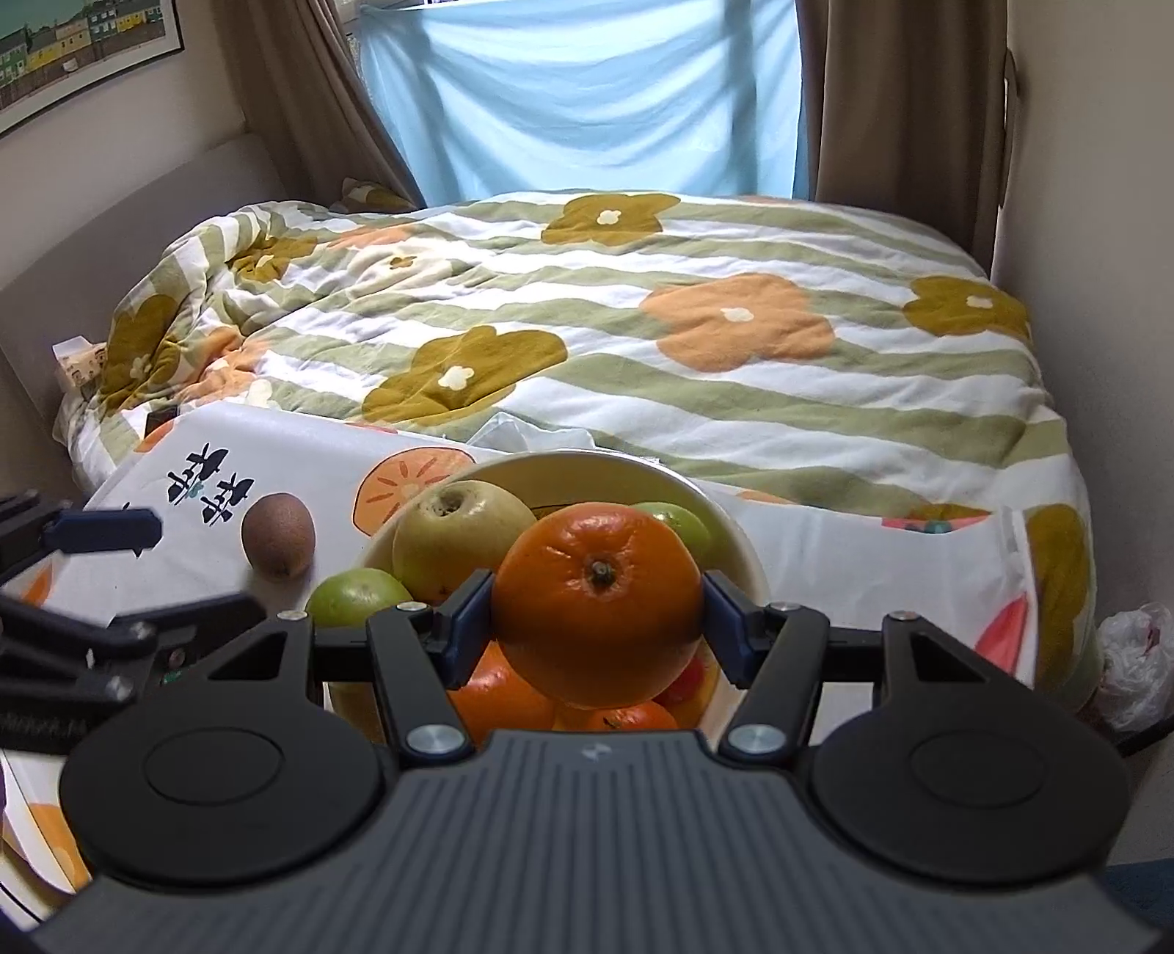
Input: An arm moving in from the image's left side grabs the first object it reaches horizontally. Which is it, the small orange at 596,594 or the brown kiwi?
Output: the brown kiwi
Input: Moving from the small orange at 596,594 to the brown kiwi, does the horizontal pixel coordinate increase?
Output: no
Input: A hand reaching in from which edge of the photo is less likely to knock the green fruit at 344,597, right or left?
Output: right
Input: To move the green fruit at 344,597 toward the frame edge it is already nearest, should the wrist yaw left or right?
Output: right
